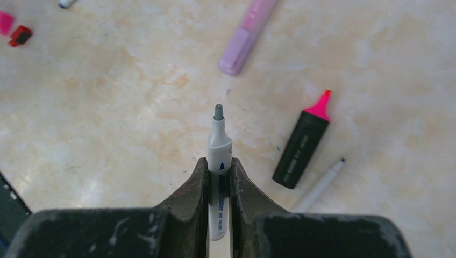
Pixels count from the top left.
Query: Tell me the width of the pink cap at pixel 233,59 in the real world. Report lengths in centimeters.
Result: roughly 2.2 centimetres
Query: Estimate depth: the white pen at pixel 303,205. Report lengths in centimeters.
Result: About 22.5 centimetres.
Query: how long the pink cap at pixel 233,59 in real life
Report lengths in centimeters.
Result: Probably 4.6 centimetres.
